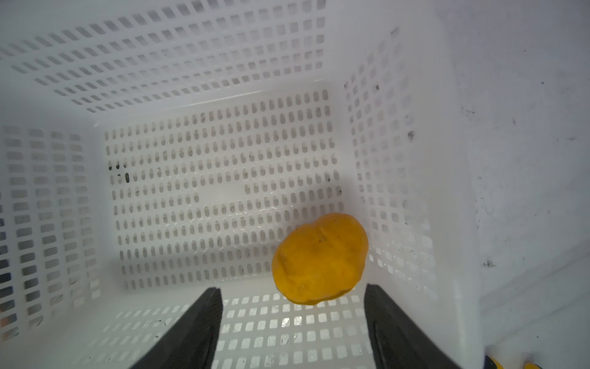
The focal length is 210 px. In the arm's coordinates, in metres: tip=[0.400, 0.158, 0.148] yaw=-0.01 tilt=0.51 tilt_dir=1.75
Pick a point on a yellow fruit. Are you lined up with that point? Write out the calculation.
Yellow fruit: at (318, 259)
Going straight down, the gripper lands at: (298, 249)
Offset right in the picture ≈ 0.015 m
Offset up in the picture ≈ -0.006 m
Picture right, in the arm's axes = (cos(yaw), sin(yaw)) = (cos(-0.01), sin(-0.01)) = (1.000, -0.010)
Picture up, in the arm's axes = (-sin(yaw), cos(yaw)) = (0.010, 1.000)
Move = offset right * picture right + offset up * picture up = 0.015 * (1.000, -0.010) + (-0.006) * (0.010, 1.000) = (0.015, -0.006) m
Goal = tip + move = (0.400, 0.158) + (0.015, -0.006) = (0.415, 0.152) m
Distance to move = sqrt(0.015^2 + (-0.006)^2) = 0.016 m
Lined up (within 0.02 m)? 0.016 < 0.02, so yes
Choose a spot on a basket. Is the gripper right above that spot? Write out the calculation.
Basket: at (199, 123)
Going straight down, the gripper lands at: (298, 249)
Offset right in the picture ≈ -0.111 m
Offset up in the picture ≈ 0.112 m
Picture right, in the arm's axes = (cos(yaw), sin(yaw)) = (cos(-0.01), sin(-0.01)) = (1.000, -0.010)
Picture up, in the arm's axes = (-sin(yaw), cos(yaw)) = (0.010, 1.000)
Move = offset right * picture right + offset up * picture up = -0.111 * (1.000, -0.010) + 0.112 * (0.010, 1.000) = (-0.110, 0.113) m
Goal = tip + move = (0.400, 0.158) + (-0.110, 0.113) = (0.290, 0.271) m
Distance to move = sqrt((-0.110)^2 + 0.113^2) = 0.158 m
Lined up (within 0.02 m)? 0.158 >= 0.02, so no
